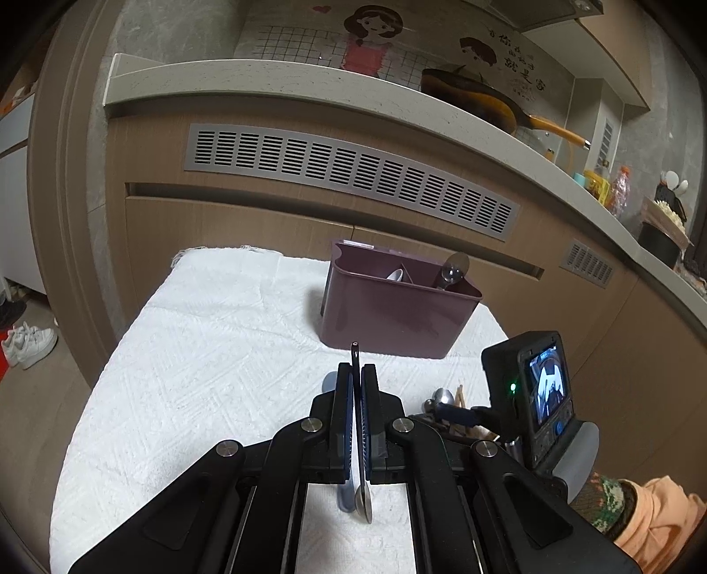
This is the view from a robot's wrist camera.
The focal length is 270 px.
How far back from the lens is the point at (473, 369), in centimeters?
Answer:
about 35.4 cm
Let me know the depth of the point at (580, 356). Answer in centimeters.
Answer:
about 68.2 cm
What is the distance between the camera and the point at (271, 298), in centimeters?
Answer:
about 36.8 cm
Can you tell how far the point at (458, 182) is from the camera, in centimeters?
Answer:
about 39.9 cm
Find the distance between the point at (580, 356) and the point at (378, 128). Answer in centimeters.
Answer:
about 93.4 cm
Can you tell how far the point at (188, 358) is from the camera, in centimeters?
Answer:
about 24.6 cm
depth of the point at (378, 128)
Answer in centimeters.
Answer:
about 34.7 cm
What's the spatial distance between the point at (160, 295) and the point at (188, 358), in centimeters?
Answer:
about 12.5 cm
